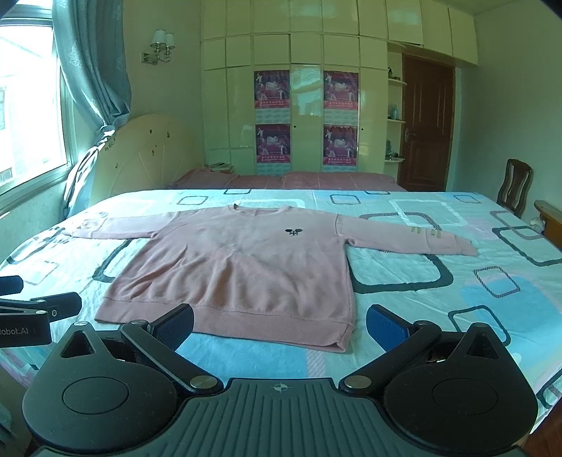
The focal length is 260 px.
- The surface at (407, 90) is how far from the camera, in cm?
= 270.6
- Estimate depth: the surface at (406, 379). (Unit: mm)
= 54
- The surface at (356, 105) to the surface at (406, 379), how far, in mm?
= 2999
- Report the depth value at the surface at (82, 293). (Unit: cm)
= 43.0
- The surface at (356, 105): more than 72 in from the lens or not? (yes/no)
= yes
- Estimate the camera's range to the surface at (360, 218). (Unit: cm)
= 76.8
